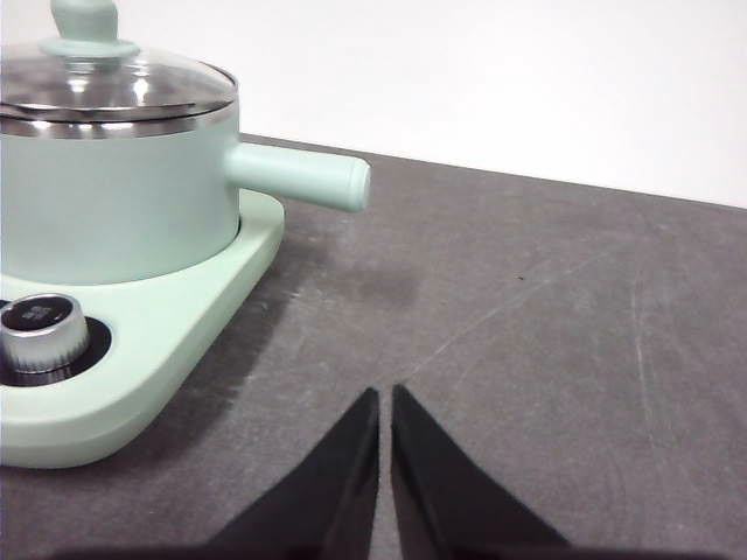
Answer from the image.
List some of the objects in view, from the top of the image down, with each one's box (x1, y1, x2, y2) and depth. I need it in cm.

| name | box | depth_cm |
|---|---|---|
| light green cooking pot | [0, 0, 370, 285] | 25.6 |
| light green induction cooker | [0, 0, 370, 468] | 27.4 |

